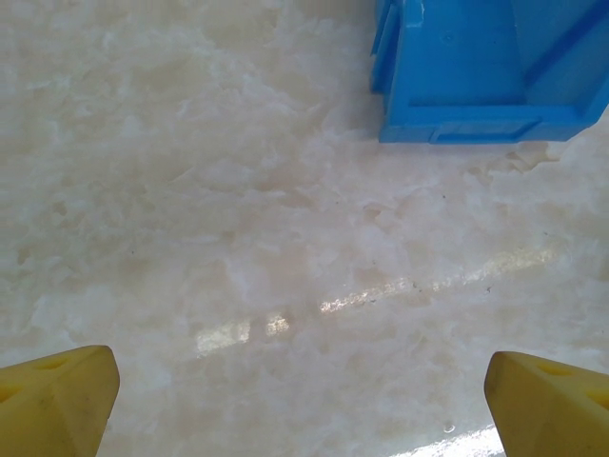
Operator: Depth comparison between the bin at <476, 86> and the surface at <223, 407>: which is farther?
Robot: The bin at <476, 86>
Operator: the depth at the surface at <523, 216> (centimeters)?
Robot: Around 31.1 cm
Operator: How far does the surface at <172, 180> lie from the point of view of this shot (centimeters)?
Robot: Around 32.1 cm
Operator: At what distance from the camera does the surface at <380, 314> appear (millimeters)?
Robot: Around 296 mm
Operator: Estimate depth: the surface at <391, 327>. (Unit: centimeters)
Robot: Around 29.4 cm
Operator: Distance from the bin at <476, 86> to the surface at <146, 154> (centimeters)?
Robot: Around 30.0 cm
